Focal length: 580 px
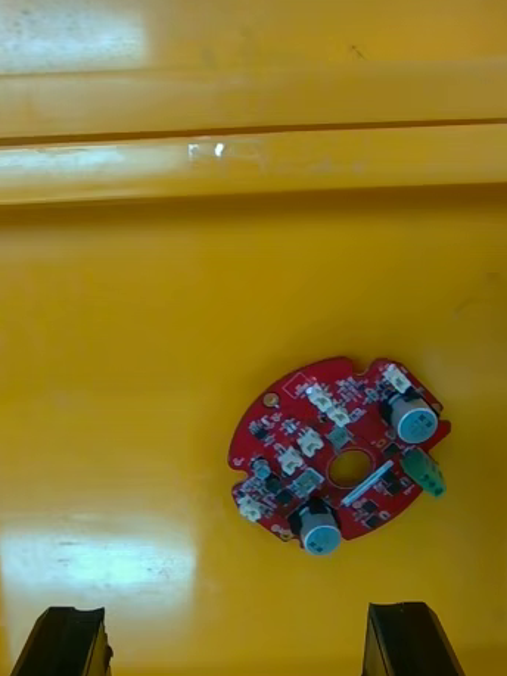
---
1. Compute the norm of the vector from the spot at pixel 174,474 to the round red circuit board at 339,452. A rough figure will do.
around 7 cm
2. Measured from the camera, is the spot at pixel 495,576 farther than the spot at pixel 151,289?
yes
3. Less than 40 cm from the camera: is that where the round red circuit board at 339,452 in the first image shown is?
yes
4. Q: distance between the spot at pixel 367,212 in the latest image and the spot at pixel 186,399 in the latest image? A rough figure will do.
around 10 cm
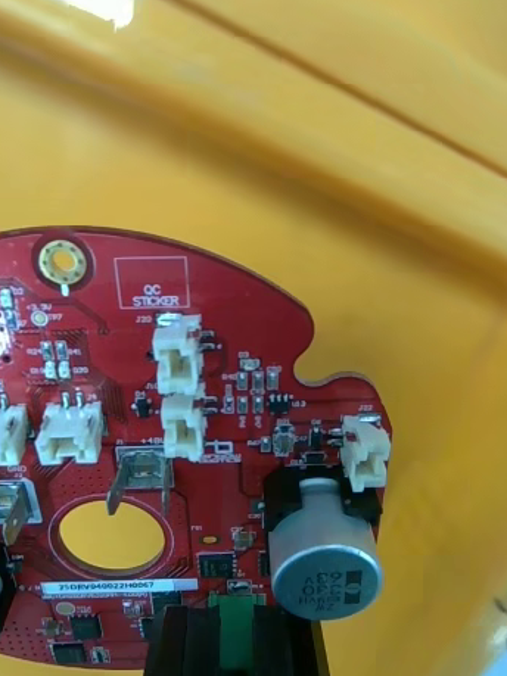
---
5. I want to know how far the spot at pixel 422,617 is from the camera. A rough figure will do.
around 19 cm
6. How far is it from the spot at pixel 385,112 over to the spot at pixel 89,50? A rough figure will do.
around 6 cm
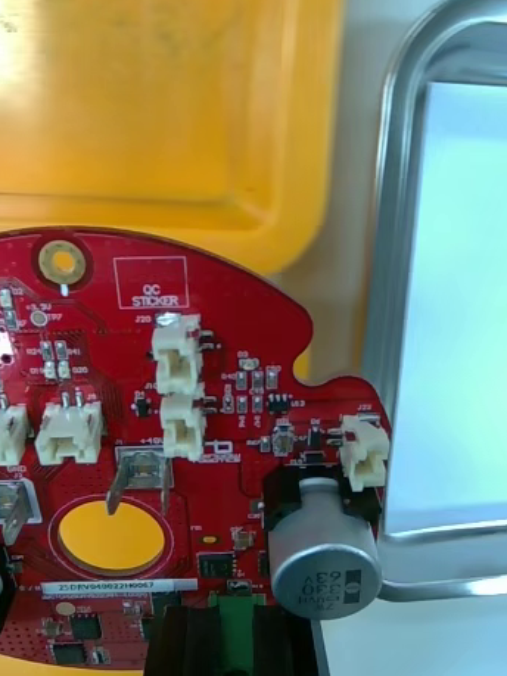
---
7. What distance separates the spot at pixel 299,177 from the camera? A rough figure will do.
around 17 cm
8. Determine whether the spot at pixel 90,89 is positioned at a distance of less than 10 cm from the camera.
no
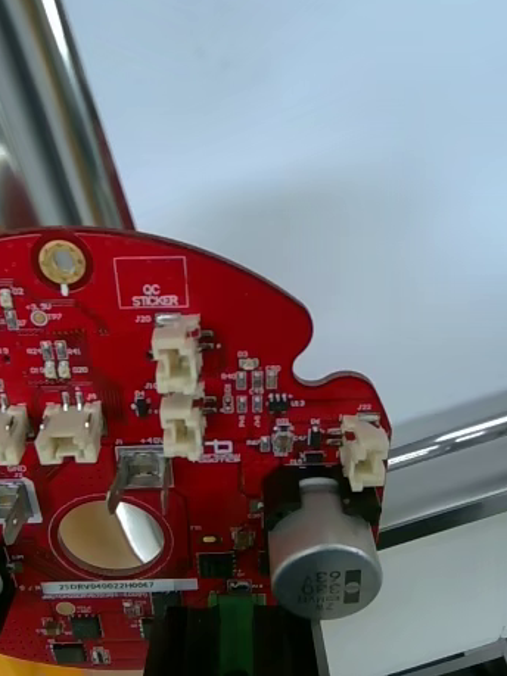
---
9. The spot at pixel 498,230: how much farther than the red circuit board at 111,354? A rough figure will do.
around 12 cm
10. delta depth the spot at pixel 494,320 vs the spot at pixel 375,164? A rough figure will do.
around 3 cm
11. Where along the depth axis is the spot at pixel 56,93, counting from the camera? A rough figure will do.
around 16 cm
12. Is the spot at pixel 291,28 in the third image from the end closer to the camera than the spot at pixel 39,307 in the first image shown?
yes
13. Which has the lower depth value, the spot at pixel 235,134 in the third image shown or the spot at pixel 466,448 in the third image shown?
the spot at pixel 235,134 in the third image shown
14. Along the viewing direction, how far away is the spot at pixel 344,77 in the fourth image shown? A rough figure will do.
around 18 cm
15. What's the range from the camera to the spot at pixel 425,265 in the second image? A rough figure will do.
around 20 cm
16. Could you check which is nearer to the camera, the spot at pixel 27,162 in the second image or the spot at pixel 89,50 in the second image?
the spot at pixel 89,50 in the second image
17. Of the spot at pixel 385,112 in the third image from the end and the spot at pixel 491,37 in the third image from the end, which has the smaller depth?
the spot at pixel 385,112 in the third image from the end
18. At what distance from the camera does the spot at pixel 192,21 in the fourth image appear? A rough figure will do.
around 16 cm
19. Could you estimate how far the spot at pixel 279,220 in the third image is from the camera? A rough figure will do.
around 18 cm
